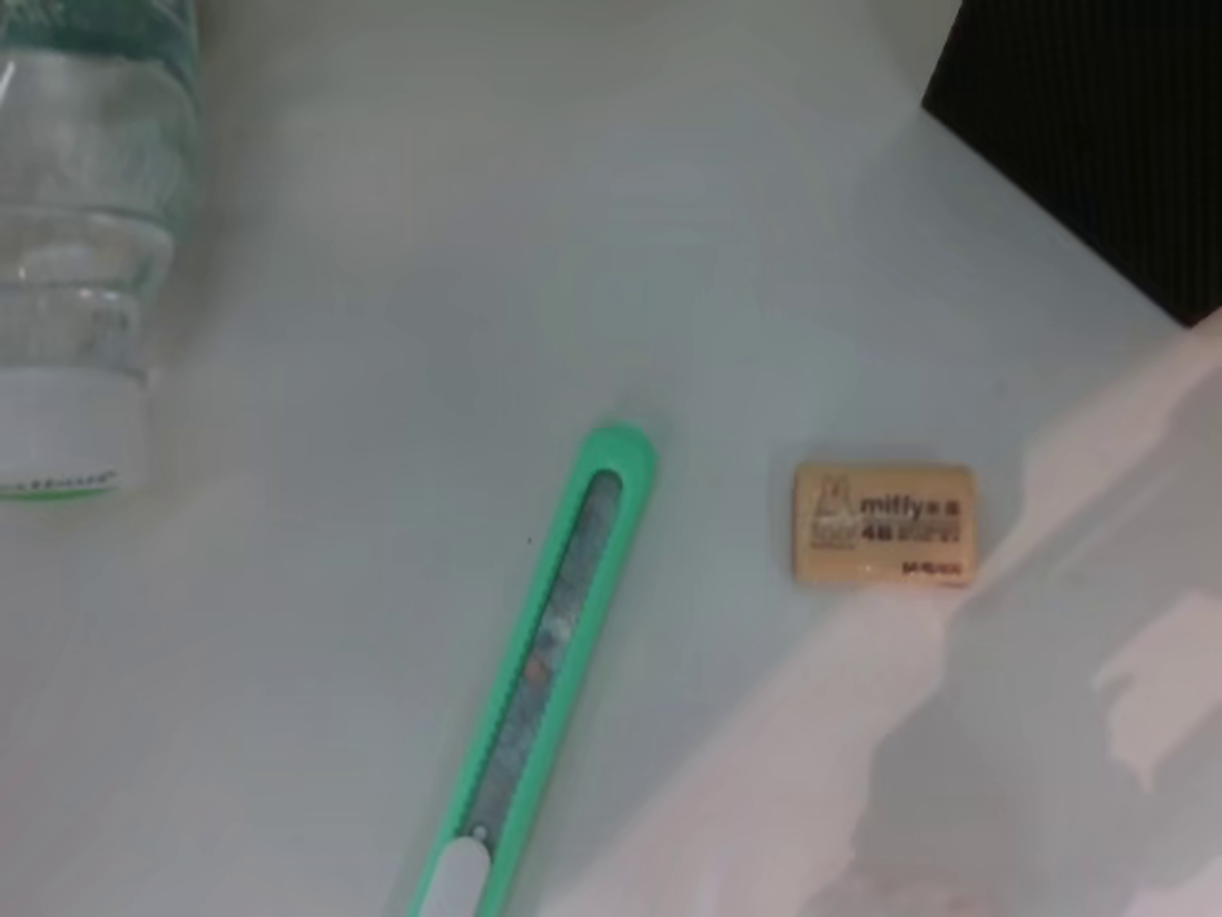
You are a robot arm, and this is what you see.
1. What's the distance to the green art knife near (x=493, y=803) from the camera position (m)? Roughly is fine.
0.21 meters.
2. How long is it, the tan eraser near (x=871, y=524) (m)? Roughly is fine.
0.03 meters.
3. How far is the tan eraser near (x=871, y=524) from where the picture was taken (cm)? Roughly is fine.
21 centimeters.
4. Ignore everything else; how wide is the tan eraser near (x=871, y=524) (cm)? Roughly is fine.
2 centimeters.
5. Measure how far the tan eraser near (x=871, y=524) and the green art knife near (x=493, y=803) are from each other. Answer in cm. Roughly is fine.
9 centimeters.
